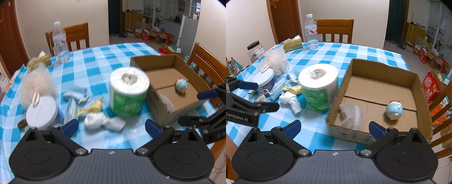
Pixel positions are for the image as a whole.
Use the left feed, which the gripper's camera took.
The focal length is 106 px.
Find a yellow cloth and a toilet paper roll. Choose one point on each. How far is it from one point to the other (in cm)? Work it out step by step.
Yellow cloth: at (91, 107), depth: about 27.6 cm
Toilet paper roll: at (128, 90), depth: about 22.4 cm
Offset across the image: about 9.9 cm
Depth offset = 27.6 - 22.4 = 5.2 cm
Total distance = sqrt(offset across the image^2 + depth offset^2) = sqrt(9.9^2 + 5.2^2) = 11.2 cm
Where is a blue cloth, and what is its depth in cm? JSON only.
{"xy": [75, 93], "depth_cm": 31.5}
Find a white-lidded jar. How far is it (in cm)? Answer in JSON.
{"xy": [41, 113], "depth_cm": 21.5}
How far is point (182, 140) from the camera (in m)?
0.063
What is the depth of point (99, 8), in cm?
147.5
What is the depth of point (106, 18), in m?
1.679
